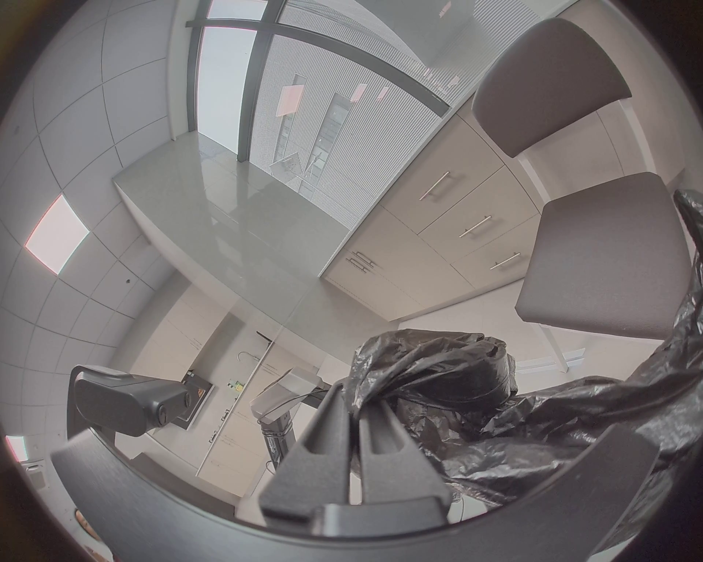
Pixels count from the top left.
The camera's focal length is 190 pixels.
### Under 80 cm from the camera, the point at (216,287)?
No

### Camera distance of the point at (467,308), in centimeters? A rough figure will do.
Somewhere near 100 cm.

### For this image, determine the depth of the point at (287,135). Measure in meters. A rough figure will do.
That's 1.16 m.

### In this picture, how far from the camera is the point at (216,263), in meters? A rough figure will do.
1.10 m or so.

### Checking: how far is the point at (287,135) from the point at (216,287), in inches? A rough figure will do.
They're about 49 in apart.

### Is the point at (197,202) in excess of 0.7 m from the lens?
Yes

